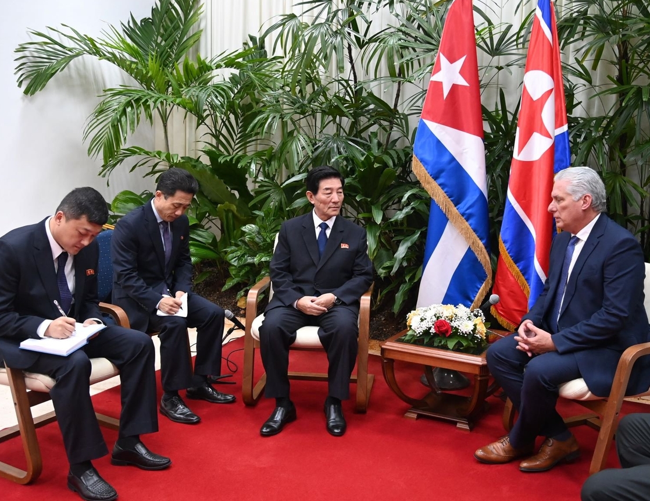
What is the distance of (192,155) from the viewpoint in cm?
596

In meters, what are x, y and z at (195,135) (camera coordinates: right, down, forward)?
(-1.18, -1.05, 5.86)

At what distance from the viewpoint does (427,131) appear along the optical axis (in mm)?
3738

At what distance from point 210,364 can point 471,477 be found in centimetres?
148

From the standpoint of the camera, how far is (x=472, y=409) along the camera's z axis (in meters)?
3.17

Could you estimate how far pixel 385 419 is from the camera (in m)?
3.31

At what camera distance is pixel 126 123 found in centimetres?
506

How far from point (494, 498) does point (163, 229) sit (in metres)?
2.08

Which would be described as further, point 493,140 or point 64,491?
point 493,140

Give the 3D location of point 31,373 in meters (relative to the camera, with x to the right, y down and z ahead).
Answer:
(-1.18, 0.49, 2.57)

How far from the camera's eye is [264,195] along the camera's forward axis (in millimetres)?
4686

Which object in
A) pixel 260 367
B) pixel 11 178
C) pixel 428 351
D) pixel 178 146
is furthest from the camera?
pixel 178 146

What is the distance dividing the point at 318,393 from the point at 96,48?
324 cm

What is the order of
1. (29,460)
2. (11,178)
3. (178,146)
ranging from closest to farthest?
(29,460) < (11,178) < (178,146)

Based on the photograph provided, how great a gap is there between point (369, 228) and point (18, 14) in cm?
306

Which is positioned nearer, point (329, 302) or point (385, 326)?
point (329, 302)

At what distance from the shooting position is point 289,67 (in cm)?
503

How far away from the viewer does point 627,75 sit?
3868 millimetres

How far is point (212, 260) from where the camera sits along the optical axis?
18.5ft

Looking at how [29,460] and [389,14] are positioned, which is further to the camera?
[389,14]

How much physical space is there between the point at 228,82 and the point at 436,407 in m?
3.04

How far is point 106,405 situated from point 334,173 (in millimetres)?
1726

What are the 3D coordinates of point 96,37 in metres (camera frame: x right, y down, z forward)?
(-1.91, -1.78, 5.37)
